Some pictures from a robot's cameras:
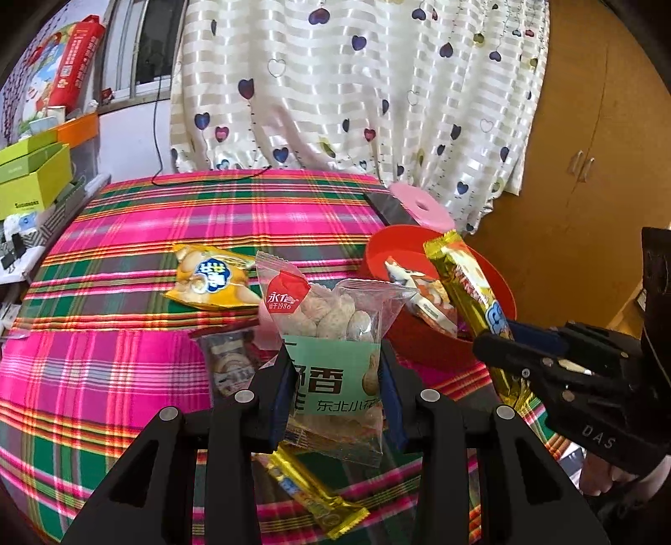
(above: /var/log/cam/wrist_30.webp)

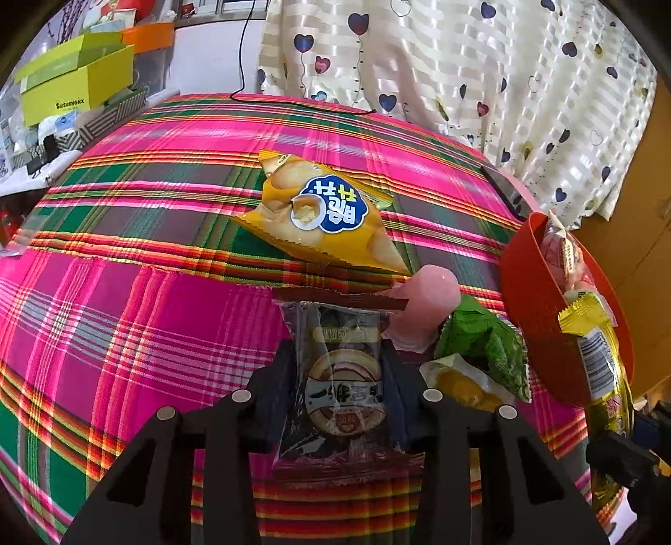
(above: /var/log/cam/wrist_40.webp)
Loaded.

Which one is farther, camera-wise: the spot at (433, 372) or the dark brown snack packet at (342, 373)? the spot at (433, 372)
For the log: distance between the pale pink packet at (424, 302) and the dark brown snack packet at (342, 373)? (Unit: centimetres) 5.2cm
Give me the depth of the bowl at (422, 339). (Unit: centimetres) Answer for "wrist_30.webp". 23.2cm
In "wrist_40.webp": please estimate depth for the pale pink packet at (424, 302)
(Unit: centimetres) 11.9cm
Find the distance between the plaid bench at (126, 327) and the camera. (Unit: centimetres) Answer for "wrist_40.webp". 11.0cm
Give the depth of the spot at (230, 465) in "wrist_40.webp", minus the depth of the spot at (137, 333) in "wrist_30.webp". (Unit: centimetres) -16.1cm
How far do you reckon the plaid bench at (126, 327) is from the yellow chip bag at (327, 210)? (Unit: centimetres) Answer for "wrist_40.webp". 13.3cm
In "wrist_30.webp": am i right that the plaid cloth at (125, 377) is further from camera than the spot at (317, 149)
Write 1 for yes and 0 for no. 0
